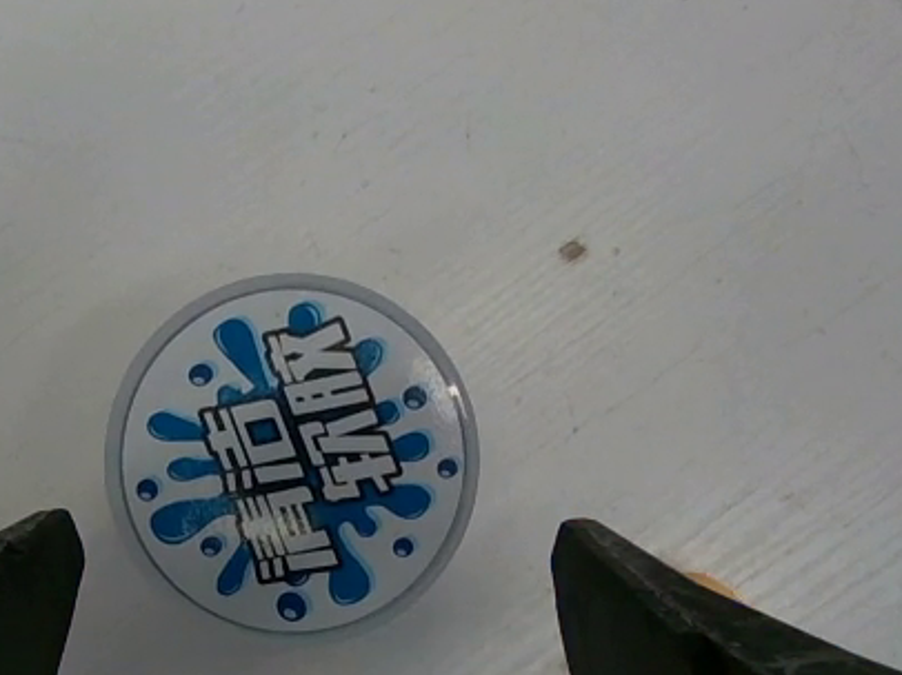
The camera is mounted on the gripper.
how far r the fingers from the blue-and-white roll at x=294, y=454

Something like 0.6 inches.

